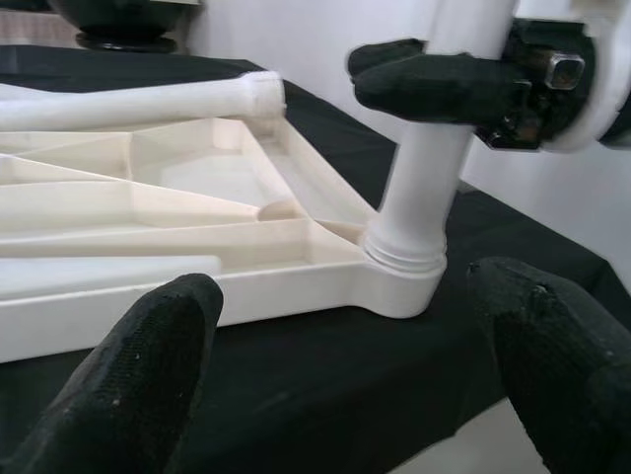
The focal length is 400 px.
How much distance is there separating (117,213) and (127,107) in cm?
16.8

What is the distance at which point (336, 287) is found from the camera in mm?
264

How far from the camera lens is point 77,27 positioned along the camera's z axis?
40.94 inches

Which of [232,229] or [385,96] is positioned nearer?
[385,96]

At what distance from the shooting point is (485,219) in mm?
414

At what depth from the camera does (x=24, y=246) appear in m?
0.232

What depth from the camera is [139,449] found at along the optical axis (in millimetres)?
61

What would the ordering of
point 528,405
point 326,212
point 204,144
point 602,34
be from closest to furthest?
point 528,405 → point 602,34 → point 326,212 → point 204,144

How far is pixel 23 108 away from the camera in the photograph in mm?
381

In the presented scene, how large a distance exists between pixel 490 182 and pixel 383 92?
0.332m

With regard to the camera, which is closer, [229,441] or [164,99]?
[229,441]

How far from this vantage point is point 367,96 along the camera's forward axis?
0.183m

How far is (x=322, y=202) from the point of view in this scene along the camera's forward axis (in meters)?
0.378

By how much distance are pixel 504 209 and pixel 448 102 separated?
299 mm

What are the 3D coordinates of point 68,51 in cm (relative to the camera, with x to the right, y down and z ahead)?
(-50.3, -37.6, 80.8)

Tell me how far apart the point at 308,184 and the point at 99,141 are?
0.201 metres

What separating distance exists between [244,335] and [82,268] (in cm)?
10.2

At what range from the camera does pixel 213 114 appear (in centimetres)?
45.7

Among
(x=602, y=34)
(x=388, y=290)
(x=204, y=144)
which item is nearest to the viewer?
(x=602, y=34)

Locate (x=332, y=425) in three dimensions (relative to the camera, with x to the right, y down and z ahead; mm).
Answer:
(7, 99, 217)

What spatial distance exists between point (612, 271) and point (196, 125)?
440mm

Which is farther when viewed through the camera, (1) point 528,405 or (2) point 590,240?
(2) point 590,240

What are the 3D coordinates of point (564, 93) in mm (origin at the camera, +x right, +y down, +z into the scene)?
(109, -65, 180)
